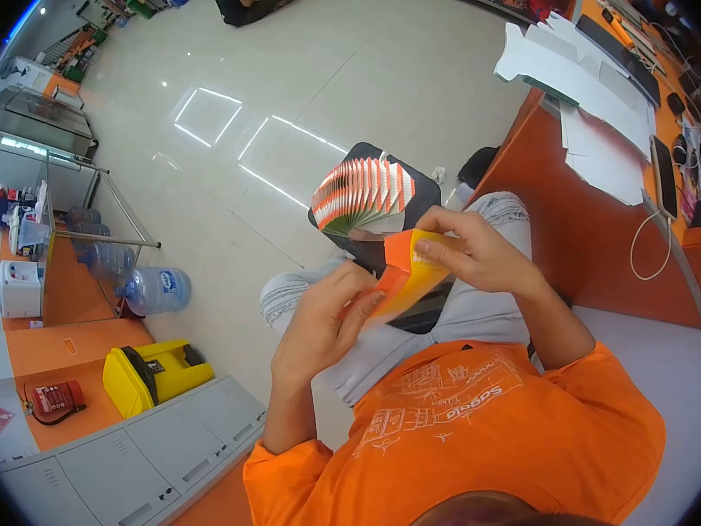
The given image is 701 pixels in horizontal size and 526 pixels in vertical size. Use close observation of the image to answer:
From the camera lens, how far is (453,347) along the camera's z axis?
1.554 ft

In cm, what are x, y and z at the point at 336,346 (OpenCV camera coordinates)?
(-1.4, 8.3, 25.8)

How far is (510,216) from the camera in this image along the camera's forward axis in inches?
19.23

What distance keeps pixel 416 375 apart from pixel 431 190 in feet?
1.520

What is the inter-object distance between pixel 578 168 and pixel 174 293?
161.9 centimetres

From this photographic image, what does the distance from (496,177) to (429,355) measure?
46.0 centimetres

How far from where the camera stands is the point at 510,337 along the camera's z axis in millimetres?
444

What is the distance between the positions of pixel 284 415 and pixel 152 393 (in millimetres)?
1009

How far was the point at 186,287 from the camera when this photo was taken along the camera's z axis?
52.39 inches

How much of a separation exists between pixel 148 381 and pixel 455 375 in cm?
120.1

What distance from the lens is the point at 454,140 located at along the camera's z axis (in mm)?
1334

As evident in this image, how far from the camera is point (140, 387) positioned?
30.53 inches

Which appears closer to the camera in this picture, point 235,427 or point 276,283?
point 276,283

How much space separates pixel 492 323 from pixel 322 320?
1.316 feet

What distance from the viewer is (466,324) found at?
0.518 m

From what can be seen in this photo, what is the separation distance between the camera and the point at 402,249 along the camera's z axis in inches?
10.79

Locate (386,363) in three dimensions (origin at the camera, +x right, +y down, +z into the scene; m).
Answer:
(0.074, 0.208, 0.527)

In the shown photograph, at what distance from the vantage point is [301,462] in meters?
0.268

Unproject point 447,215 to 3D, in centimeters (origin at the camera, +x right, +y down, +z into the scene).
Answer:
(9.6, -4.7, 25.2)
